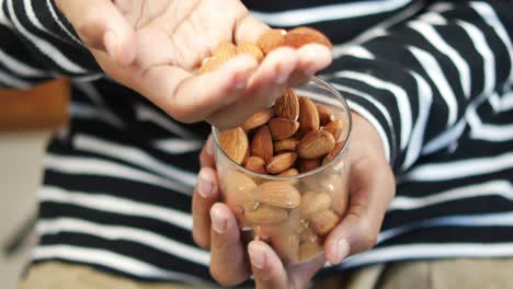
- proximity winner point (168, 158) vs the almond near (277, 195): almond near (277, 195)
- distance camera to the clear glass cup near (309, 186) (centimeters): 48.8
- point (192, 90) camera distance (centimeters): 44.9
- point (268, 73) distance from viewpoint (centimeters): 43.2
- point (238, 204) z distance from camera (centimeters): 51.1
